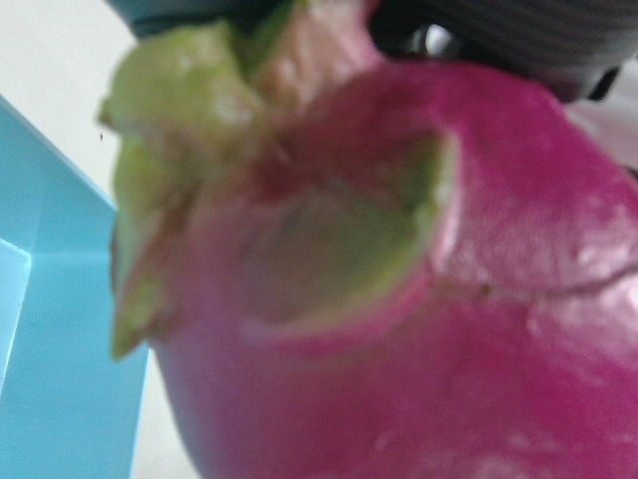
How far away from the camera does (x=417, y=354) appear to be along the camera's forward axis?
66mm

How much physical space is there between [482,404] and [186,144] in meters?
0.059

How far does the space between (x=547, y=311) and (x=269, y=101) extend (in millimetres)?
51

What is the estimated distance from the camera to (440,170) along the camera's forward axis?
0.209 feet

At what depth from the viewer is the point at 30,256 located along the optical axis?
0.335 m

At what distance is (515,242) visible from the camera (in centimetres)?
6.6

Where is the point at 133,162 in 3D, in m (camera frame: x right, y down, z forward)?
(-0.030, -0.012, 0.075)

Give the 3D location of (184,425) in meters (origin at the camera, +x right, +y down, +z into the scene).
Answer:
(-0.024, 0.033, 0.081)

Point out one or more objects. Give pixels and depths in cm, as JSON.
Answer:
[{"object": "fruit", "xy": [419, 299], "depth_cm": 6.5}]

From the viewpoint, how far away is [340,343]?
0.067 meters

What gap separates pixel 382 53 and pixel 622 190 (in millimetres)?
42

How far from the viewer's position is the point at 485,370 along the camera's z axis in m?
0.065

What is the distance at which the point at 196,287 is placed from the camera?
0.243 feet

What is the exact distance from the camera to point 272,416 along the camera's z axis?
0.071 m

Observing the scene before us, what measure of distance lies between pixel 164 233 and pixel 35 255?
12.49 inches
